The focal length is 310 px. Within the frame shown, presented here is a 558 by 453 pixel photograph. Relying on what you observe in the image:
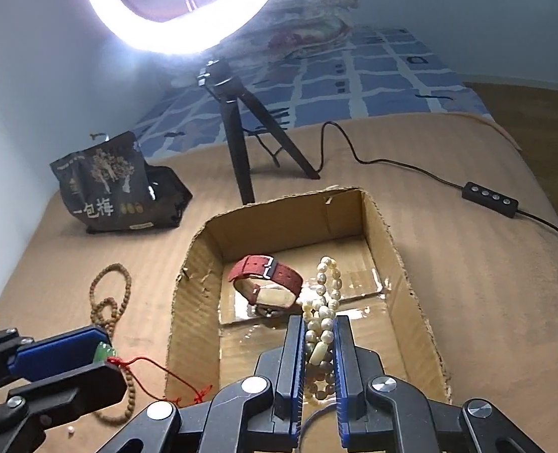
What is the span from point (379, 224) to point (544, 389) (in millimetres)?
203

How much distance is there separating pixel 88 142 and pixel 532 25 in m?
2.01

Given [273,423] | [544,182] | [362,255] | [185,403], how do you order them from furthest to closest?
[544,182] → [362,255] → [185,403] → [273,423]

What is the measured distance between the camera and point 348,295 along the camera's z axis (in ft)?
0.86

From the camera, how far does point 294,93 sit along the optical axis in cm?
72.0

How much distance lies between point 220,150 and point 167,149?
0.18 metres

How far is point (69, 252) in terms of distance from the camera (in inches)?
18.59

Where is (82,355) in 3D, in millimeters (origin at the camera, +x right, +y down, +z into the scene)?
(-99, 60, 120)

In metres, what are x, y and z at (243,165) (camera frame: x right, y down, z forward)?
(-0.042, -0.070, 0.354)

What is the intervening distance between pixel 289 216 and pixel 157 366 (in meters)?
0.20

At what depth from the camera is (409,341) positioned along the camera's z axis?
0.20 meters

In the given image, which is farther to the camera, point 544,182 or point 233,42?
point 233,42

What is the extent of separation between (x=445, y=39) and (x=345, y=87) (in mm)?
1021

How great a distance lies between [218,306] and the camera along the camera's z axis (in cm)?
29.2

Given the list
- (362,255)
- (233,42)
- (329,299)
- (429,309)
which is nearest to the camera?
(329,299)

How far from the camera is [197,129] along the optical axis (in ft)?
2.26

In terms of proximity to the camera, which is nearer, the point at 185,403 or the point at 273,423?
the point at 273,423

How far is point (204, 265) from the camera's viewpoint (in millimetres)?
293

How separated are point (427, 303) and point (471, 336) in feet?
0.16

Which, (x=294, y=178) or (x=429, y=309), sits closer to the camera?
(x=429, y=309)

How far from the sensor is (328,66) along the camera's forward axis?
2.731 feet

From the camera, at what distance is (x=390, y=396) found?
68 mm

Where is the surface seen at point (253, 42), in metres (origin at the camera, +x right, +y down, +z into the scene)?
(-0.106, -0.644, 0.951)
